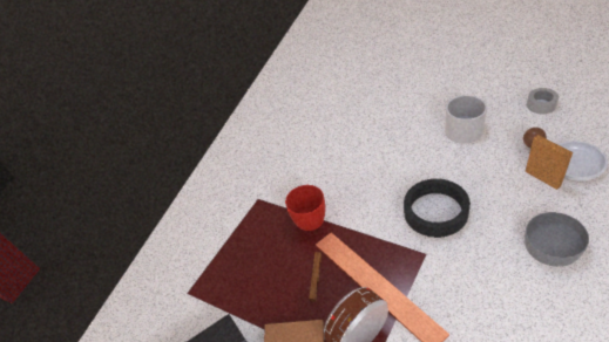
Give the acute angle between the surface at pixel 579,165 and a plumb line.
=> 90°
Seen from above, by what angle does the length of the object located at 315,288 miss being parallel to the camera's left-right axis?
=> 83°
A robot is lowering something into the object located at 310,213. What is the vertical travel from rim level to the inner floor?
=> 5 centimetres
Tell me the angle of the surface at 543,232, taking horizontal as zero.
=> 0°
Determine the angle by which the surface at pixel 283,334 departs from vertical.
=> 90°
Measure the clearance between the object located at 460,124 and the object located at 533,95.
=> 9 centimetres
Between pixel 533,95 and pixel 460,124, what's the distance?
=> 16 centimetres
